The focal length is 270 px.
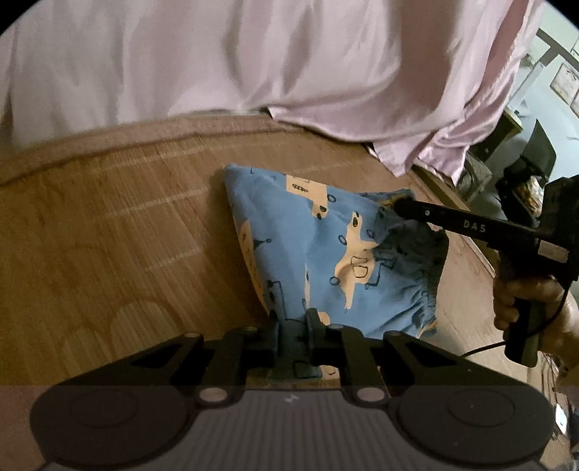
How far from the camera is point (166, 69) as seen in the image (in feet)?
0.830

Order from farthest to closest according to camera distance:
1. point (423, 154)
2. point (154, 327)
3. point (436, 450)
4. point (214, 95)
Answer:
point (423, 154) → point (214, 95) → point (154, 327) → point (436, 450)

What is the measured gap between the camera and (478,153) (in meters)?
0.710

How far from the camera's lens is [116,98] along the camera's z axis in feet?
0.776

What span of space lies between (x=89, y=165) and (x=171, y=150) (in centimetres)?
9.8

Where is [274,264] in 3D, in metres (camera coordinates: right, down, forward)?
(-0.010, 0.009, 0.162)

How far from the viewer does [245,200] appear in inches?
7.91

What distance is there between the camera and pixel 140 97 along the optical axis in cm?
26.2

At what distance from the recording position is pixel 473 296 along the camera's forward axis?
16.95 inches

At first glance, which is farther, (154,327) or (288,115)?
(288,115)

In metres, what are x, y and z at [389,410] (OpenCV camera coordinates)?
(0.023, 0.038, 0.054)

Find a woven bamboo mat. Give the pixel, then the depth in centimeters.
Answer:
(109, 232), 18.8 centimeters

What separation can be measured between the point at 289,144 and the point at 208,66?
0.173m

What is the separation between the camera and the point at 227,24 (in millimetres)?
244

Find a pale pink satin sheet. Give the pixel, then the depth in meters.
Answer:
(253, 62), 0.322 meters

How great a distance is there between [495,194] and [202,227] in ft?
6.007

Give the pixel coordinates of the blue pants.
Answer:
(311, 232)

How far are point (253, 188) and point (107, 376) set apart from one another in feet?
0.555

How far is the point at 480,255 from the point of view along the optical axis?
55.8 centimetres

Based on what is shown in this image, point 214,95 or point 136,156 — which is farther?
point 214,95
